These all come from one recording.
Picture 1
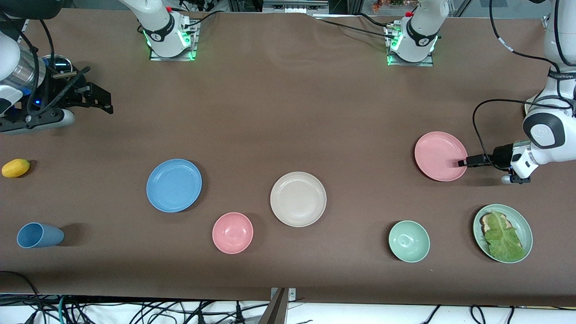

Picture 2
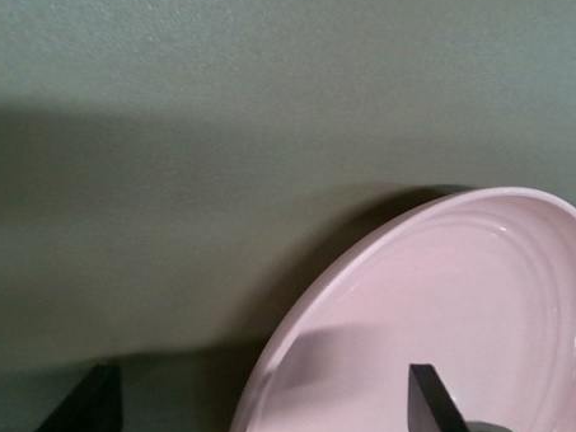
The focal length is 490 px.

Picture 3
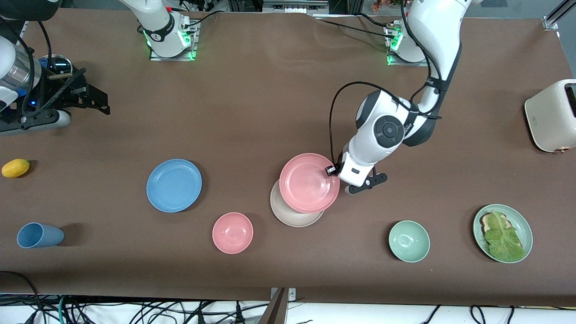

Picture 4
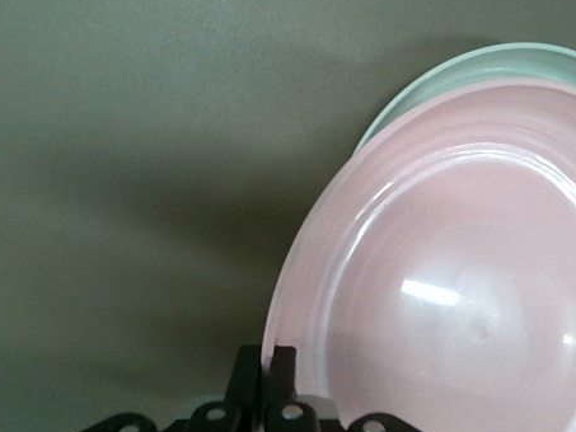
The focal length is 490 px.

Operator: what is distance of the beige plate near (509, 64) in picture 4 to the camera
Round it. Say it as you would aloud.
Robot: Twenty centimetres.
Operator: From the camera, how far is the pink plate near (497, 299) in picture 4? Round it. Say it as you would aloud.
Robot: Eighteen centimetres.
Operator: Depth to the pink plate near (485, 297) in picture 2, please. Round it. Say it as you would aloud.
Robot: Twenty-two centimetres.
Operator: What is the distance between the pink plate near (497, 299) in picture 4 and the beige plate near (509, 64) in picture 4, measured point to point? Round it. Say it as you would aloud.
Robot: Ten centimetres.
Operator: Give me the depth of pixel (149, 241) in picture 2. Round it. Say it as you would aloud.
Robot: Fifteen centimetres.
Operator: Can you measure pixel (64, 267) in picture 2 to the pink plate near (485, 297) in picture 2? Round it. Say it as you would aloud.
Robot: Seventeen centimetres.
